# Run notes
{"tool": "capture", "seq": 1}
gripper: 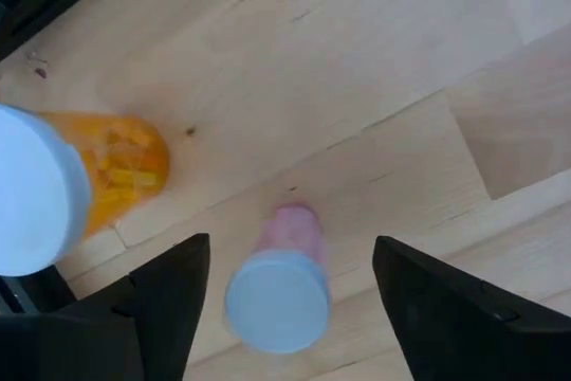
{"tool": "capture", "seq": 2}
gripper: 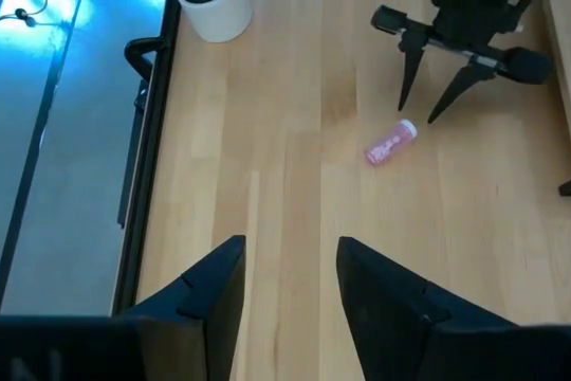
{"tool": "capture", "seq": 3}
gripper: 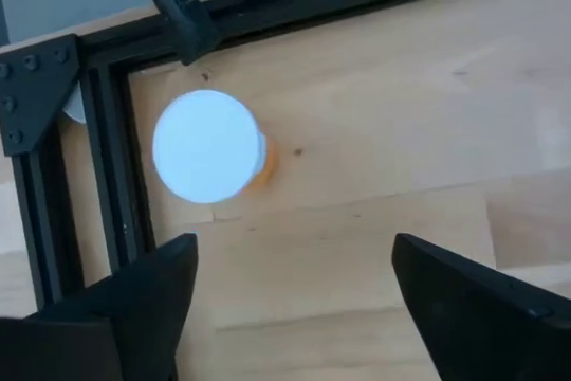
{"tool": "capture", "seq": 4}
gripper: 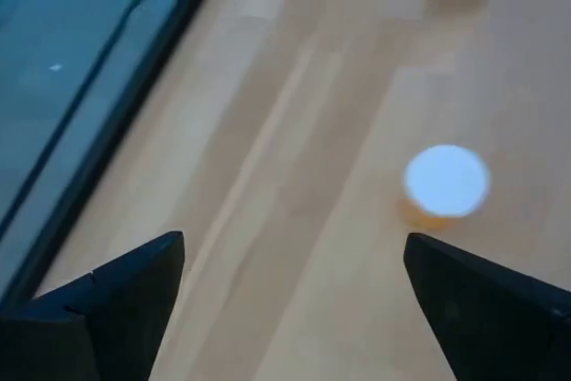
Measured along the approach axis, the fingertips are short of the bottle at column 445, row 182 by 9.9 centimeters.
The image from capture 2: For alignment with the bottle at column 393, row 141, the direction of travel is right.
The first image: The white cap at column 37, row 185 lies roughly 7.3 centimeters from the fingertips.
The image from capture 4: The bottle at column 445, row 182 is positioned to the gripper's right.
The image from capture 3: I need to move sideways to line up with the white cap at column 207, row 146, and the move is 3.2 centimeters left.
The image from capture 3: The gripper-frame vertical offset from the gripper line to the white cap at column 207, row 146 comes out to 2.7 centimeters up.
